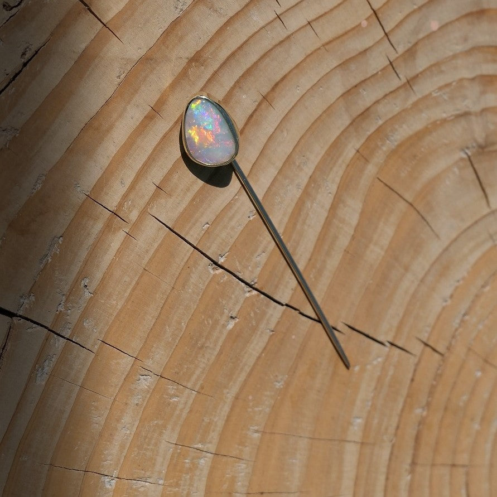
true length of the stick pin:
6 cm.
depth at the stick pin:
18 cm.
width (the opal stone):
1 cm.
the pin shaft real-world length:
5 cm.
